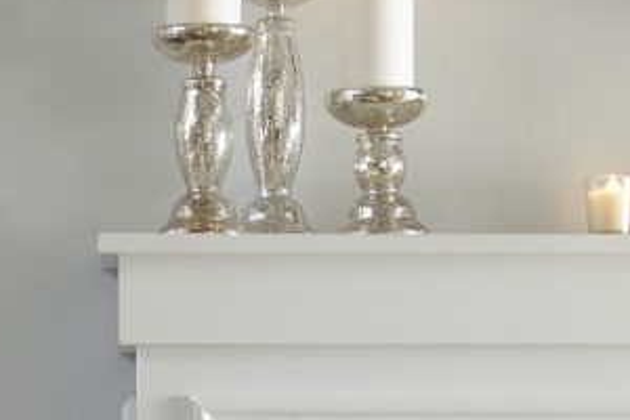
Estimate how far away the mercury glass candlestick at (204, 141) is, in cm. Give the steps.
Opposite edges: (204, 24), (204, 234)
Actual size ≈ 22.7 cm
Size in pixels = 234 - 24 = 210 px
Focal length ≈ 2160 px
Distance = focal length · actual size / size in pixels = 2160 · 22.7 / 210 = 233.5 cm
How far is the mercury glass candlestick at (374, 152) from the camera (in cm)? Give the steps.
Opposite edges: (377, 87), (377, 235)
Actual size ≈ 16.2 cm
Size in pixels = 235 - 87 = 148 px
Distance = focal length · actual size / size in pixels = 2160 · 16.2 / 148 = 236.4 cm
